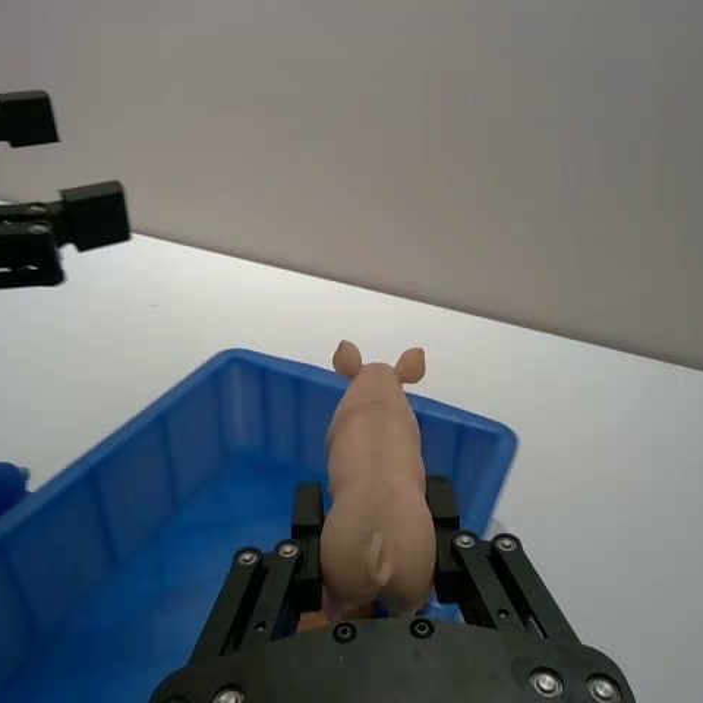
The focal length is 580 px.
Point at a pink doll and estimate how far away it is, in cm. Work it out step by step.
Position in the image: (372, 441)
Endpoints: (328, 480), (425, 480)
Span in the image = 425 − 328 = 97 px
Physical span ≈ 2.6 cm
Depth = focal length × physical span ÷ span in the image = 580 × 2.6 ÷ 97 = 15.5 cm
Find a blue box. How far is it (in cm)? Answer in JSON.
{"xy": [112, 485], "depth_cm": 27.5}
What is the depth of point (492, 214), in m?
0.517
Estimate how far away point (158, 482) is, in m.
0.307
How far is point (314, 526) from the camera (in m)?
0.147
